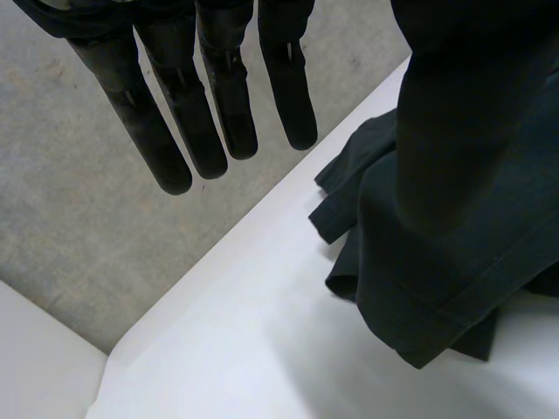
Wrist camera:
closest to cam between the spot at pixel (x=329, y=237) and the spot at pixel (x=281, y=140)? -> The spot at pixel (x=329, y=237).
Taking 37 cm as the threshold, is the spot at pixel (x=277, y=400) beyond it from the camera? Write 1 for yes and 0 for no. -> 0
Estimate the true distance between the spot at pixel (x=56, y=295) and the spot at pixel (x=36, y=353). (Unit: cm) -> 13 cm.
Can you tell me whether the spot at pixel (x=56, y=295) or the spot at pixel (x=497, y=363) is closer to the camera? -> The spot at pixel (x=497, y=363).
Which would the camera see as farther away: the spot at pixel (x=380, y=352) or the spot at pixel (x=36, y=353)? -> The spot at pixel (x=36, y=353).
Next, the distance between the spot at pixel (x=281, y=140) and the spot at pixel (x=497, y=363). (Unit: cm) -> 59 cm.
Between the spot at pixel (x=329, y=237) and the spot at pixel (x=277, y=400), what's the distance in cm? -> 16 cm.
